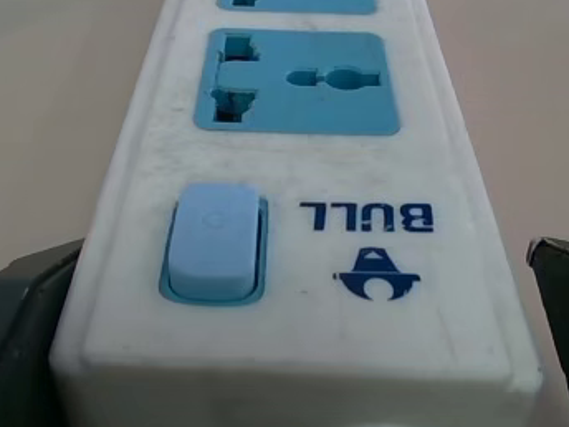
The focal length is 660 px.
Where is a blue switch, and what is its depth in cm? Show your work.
Pixel: (212, 252)
Endpoints: (169, 243), (258, 243)
Span in the image = 258 - 169 = 89 px
Real span ≈ 1.0 cm
Distance from the camera = focal length · real span / span in the image = 660 · 1.0 / 89 = 7.4 cm
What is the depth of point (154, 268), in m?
0.077
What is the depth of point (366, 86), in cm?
11.5
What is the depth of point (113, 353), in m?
0.069
